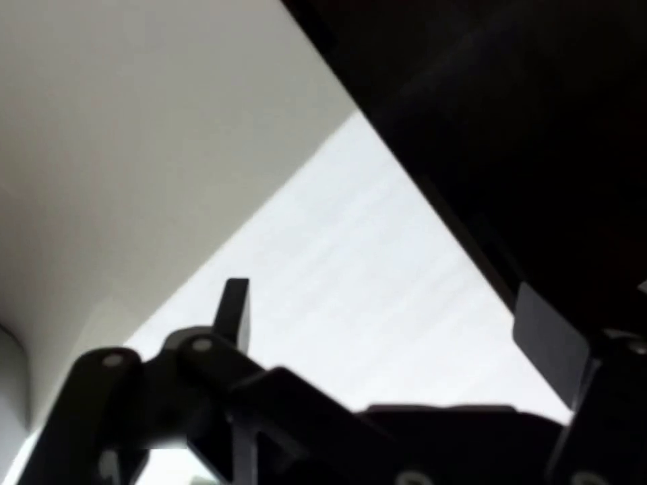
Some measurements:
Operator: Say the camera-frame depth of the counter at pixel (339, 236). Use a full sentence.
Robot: The range from the camera to the counter at pixel (339, 236) is 32.6 cm.
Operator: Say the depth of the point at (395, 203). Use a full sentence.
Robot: The range from the camera to the point at (395, 203) is 32.5 cm.
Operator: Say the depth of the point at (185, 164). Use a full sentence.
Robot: The range from the camera to the point at (185, 164) is 28.7 cm.
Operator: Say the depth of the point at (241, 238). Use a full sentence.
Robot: The range from the camera to the point at (241, 238) is 31.3 cm.
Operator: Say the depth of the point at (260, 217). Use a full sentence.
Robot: The range from the camera to the point at (260, 217) is 30.9 cm.
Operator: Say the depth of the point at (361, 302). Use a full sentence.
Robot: The range from the camera to the point at (361, 302) is 34.9 cm.
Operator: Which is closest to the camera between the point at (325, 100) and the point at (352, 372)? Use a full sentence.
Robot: Out of the point at (325, 100) and the point at (352, 372), closest to the camera is the point at (325, 100).
